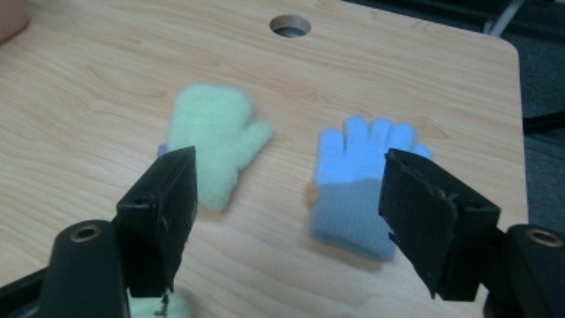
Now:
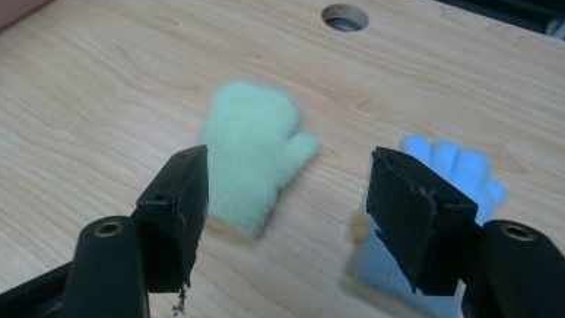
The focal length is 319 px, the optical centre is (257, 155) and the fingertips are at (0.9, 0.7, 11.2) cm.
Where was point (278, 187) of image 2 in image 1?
[238, 167]
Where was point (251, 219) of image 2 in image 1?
[216, 195]
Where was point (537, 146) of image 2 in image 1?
[456, 116]
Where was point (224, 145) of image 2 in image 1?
[189, 138]
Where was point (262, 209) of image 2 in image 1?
[225, 186]
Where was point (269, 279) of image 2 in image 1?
[237, 245]
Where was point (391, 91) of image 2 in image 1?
[333, 82]
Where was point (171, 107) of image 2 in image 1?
[140, 113]
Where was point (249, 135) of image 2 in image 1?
[210, 127]
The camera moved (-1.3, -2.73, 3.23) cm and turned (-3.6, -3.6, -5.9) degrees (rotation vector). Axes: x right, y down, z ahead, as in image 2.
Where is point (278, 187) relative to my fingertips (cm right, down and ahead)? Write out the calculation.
Same point in image 1: (238, 167)
Lens distortion: small
Without the rotation = (238, 167) rotated by (3.6, 3.6, 5.9) degrees = (258, 146)
Parallax in y = 146 − 187 = -41 px
Pixels from centre = 146 − 155 = -9 px
Depth = (focal length × move down − pixels from centre × move ahead) ÷ parallax = (319 × (-2.73) − (-9) × 3.23) ÷ (-41) = (-870.87 − (-29.07)) ÷ (-41) = -841.8 ÷ (-41) = 20.5 cm
Right of the camera = (x − centre x) × depth ÷ focal length = (278 − 257) × 20.5 ÷ 319 = 1.3 cm
Down from the camera = (y − centre y) × depth ÷ focal length = (187 − 155) × 20.5 ÷ 319 = 2.1 cm
Offset = (right, down, depth) − fingertips = (1.3, 2.1, 20.5) − (0.9, 0.7, 11.2) = (0.4, 1.4, 9.3) cm
Would the fingertips close on that exact spot? no
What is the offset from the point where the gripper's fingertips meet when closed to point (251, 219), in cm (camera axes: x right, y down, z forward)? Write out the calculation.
Same point in image 1: (216, 195)
Lens distortion: small
Without the rotation = (216, 195) rotated by (3.6, 3.6, 5.9) degrees = (234, 171)
Parallax in y = 171 − 219 = -48 px
Pixels from centre = 171 − 155 = 16 px
Depth = (focal length × move down − pixels from centre × move ahead) ÷ parallax = (319 × (-2.73) − 16 × 3.23) ÷ (-48) = (-870.87 − 51.68) ÷ (-48) = -922.55 ÷ (-48) = 19.2 cm
Right of the camera = (x − centre x) × depth ÷ focal length = (251 − 257) × 19.2 ÷ 319 = -0.4 cm
Down from the camera = (y − centre y) × depth ÷ focal length = (219 − 155) × 19.2 ÷ 319 = 3.9 cm
Offset = (right, down, depth) − fingertips = (-0.4, 3.9, 19.2) − (0.9, 0.7, 11.2) = (-1.3, 3.2, 8.0) cm
Would the fingertips close on that exact spot? no
